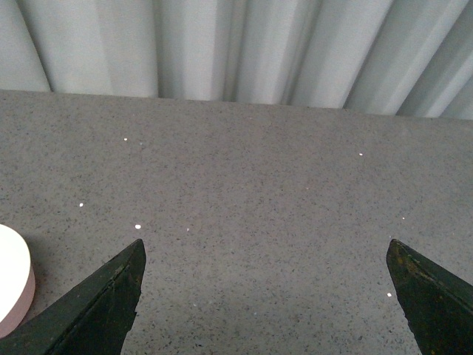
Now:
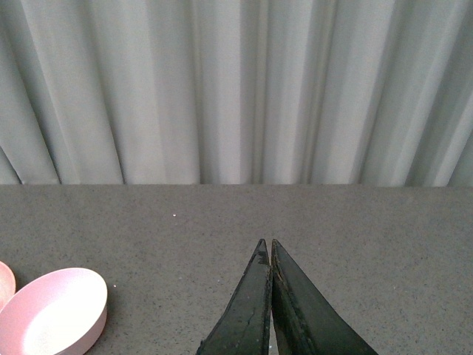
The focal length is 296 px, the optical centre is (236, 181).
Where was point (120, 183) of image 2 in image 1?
[45, 90]
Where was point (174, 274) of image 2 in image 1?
[129, 221]
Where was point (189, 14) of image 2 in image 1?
out of view
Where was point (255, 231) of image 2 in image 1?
[231, 163]
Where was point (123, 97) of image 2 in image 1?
out of view
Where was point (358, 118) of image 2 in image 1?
[367, 24]
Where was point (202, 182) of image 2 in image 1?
[161, 95]
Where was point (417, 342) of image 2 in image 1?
hidden
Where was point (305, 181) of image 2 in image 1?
[287, 101]
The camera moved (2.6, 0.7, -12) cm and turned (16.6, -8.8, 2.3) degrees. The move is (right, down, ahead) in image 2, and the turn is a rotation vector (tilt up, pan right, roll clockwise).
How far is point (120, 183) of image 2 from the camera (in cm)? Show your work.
Match in image 1: (45, 90)
Lens distortion: small
Corrected for the turn = (45, 90) rotated by (-16.6, 8.8, -2.3) degrees = (109, 188)
Disparity in x = 109 − 120 = -11 px
Pixels from centre = 109 − 236 = -127 px
Depth = (focal length × move right − pixels from centre × move ahead) / disparity = (296 × 2.6 − (-127) × (-12)) / (-11) = (769.6 − 1524) / (-11) = -754.4 / (-11) = 68.6 cm
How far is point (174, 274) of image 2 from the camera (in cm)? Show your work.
Match in image 1: (129, 221)
Lens distortion: small
Corrected for the turn = (129, 221) rotated by (-16.6, 8.8, -2.3) degrees = (175, 314)
Disparity in y = 314 − 274 = 40 px
Pixels from centre = 314 − 181 = 133 px
Depth = (focal length × move down − pixels from centre × move ahead) / disparity = (296 × 0.7 − 133 × (-12)) / 40 = (207.2 − (-1596)) / 40 = 1803.2 / 40 = 45.1 cm
